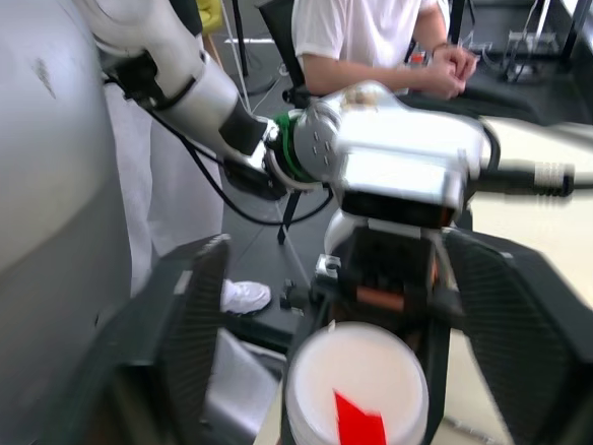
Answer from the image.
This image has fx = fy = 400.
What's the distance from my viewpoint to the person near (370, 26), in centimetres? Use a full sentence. In camera coordinates, the person near (370, 26) has a depth of 92.6 cm.
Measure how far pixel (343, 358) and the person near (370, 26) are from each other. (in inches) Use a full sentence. The distance of pixel (343, 358) from the person near (370, 26) is about 38.1 in.
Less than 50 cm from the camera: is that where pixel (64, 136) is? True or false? true
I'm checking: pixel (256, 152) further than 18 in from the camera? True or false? false
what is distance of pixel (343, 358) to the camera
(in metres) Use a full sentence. The distance from the camera to pixel (343, 358) is 0.113 m.
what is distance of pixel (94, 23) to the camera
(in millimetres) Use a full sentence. From the viewpoint of this photo, pixel (94, 23) is 248 mm away.
